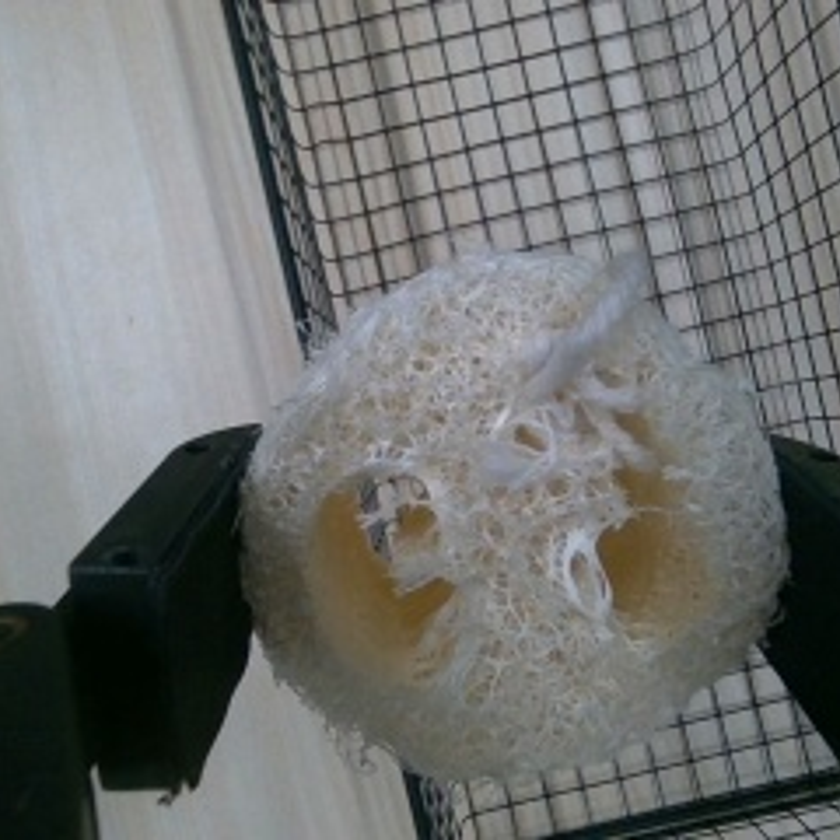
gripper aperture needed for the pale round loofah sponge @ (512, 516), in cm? 5.1 centimetres wide.
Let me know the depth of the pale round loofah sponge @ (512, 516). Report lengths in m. Maybe 0.070 metres.
